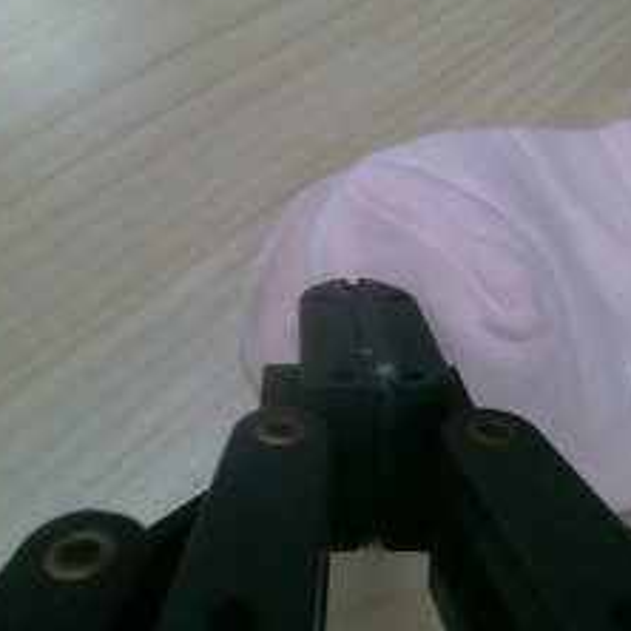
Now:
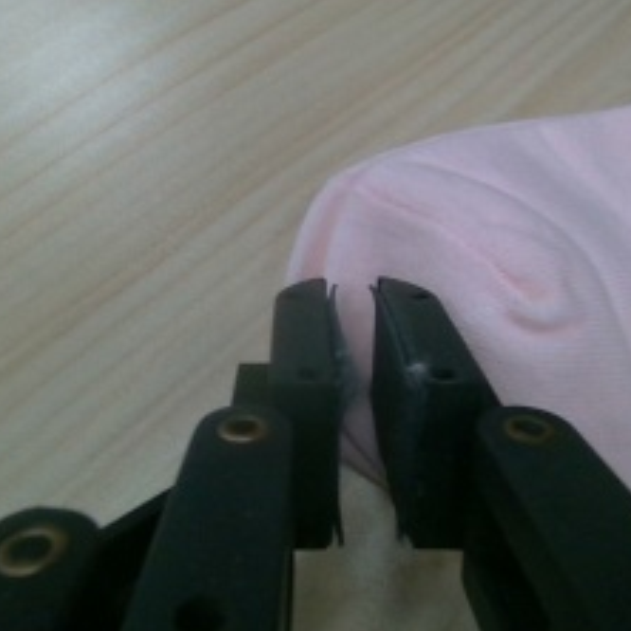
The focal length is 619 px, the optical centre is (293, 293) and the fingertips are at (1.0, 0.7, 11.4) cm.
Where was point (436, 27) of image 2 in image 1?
[426, 70]
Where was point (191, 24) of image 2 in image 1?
[191, 40]
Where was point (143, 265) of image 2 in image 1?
[140, 292]
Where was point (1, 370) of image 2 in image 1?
out of view
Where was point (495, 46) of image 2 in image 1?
[479, 97]
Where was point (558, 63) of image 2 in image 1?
[534, 120]
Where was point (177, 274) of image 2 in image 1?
[172, 302]
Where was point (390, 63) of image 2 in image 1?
[382, 104]
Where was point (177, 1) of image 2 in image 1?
[176, 13]
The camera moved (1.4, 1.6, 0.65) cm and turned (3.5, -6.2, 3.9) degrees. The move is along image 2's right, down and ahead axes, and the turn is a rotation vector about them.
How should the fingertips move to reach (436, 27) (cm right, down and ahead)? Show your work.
Same point in image 1: (426, 70)
Lens distortion: small
With the camera's turn undone = (426, 70) rotated by (-3.5, 6.2, -3.9) degrees = (480, 95)
Shift in y = 95 - 27 = 68 px
Pixels from centre = 95 - 293 = -198 px
Depth = (focal length * move down - pixels from centre * move ahead) / shift = (619 * 1.6 - (-198) * 0.65) / 68 = (990.4 - (-128.7)) / 68 = 1119.1 / 68 = 16.5 cm
Right of the camera = (x - centre x) * depth / focal length = (436 - 293) * 16.5 / 619 = 3.8 cm
Down from the camera = (y - centre y) * depth / focal length = (27 - 293) * 16.5 / 619 = -7.1 cm
Offset = (right, down, depth) - fingertips = (3.8, -7.1, 16.5) - (1.0, 0.7, 11.4) = (2.8, -7.8, 5.1) cm
Would the fingertips close on that exact spot? no
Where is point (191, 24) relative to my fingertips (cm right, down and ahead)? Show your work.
Same point in image 1: (191, 40)
Lens distortion: small
With the camera's turn undone = (191, 40) rotated by (-3.5, 6.2, -3.9) degrees = (245, 91)
Shift in y = 91 - 24 = 67 px
Pixels from centre = 91 - 293 = -202 px
Depth = (focal length * move down - pixels from centre * move ahead) / shift = (619 * 1.6 - (-202) * 0.65) / 67 = (990.4 - (-131.3)) / 67 = 1121.7 / 67 = 16.7 cm
Right of the camera = (x - centre x) * depth / focal length = (191 - 293) * 16.7 / 619 = -2.8 cm
Down from the camera = (y - centre y) * depth / focal length = (24 - 293) * 16.7 / 619 = -7.3 cm
Offset = (right, down, depth) - fingertips = (-2.8, -7.3, 16.7) - (1.0, 0.7, 11.4) = (-3.8, -8.0, 5.3) cm
Would the fingertips close on that exact spot? no
